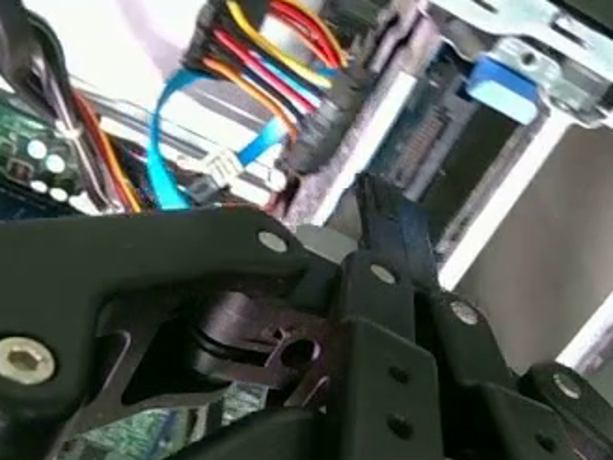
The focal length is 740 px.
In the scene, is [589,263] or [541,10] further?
[589,263]

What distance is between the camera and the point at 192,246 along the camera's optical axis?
0.10 meters

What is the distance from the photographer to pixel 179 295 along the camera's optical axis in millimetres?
99

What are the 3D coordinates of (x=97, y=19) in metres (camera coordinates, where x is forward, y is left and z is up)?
(0.328, 0.091, 0.091)

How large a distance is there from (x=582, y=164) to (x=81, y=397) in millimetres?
252

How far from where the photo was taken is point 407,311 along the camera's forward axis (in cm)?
11.7

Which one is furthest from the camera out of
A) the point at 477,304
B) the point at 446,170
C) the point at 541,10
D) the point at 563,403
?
the point at 477,304

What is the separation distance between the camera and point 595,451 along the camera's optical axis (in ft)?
0.35

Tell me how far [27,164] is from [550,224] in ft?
0.75

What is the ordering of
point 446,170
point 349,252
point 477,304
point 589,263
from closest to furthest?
point 349,252, point 446,170, point 589,263, point 477,304

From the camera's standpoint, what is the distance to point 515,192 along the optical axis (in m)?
0.20

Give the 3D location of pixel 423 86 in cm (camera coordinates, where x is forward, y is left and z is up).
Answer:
(19.4, -3.1, 3.7)

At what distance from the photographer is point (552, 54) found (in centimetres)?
17.7

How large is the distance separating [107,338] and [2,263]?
0.064 ft

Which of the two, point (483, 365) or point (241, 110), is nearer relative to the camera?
point (483, 365)

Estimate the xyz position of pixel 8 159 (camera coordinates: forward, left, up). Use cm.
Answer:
(33.8, 13.5, 3.2)

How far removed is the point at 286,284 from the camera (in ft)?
0.38

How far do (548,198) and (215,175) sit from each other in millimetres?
136

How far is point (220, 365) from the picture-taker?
0.364 ft

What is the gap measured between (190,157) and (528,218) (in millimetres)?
155

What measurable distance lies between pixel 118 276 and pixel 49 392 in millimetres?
23

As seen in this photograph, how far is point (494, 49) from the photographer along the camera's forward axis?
0.576 ft
